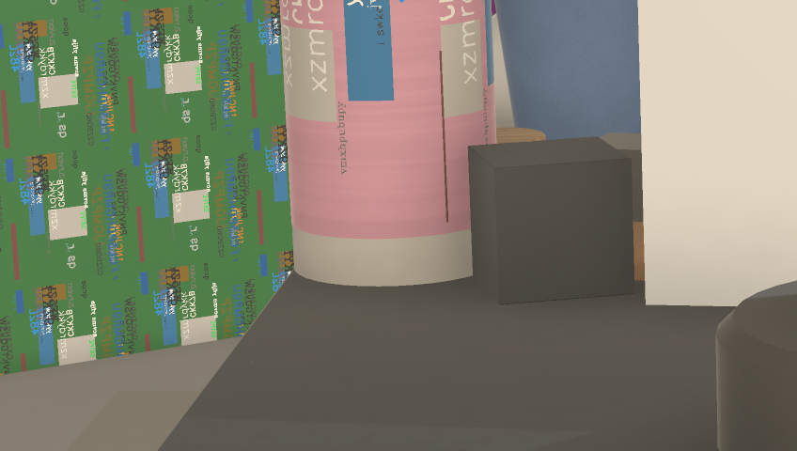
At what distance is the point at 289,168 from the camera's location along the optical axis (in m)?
0.81

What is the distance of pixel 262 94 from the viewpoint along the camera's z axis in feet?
15.10

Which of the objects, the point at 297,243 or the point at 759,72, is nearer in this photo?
the point at 759,72

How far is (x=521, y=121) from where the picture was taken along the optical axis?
3.142ft

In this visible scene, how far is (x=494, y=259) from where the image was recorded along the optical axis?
2.499 ft

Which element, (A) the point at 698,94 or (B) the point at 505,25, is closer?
(A) the point at 698,94

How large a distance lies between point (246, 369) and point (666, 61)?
0.497 feet

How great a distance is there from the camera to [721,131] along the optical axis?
2.418 ft

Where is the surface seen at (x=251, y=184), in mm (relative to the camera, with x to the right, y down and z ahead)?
(-265, -74, 4619)

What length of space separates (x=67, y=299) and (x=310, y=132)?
3744mm

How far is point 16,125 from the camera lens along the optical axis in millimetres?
4399

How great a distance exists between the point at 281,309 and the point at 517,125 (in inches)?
8.63

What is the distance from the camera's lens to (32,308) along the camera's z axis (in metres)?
4.47

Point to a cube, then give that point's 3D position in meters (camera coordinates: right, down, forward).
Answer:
(552, 220), at (0.045, -0.002, 0.758)

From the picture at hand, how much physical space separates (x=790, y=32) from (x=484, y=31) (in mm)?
110

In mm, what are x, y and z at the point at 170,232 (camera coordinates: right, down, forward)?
(-406, 13, 4562)

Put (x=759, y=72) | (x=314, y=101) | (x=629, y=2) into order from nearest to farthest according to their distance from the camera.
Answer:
(x=759, y=72)
(x=314, y=101)
(x=629, y=2)

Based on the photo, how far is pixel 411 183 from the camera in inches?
30.92
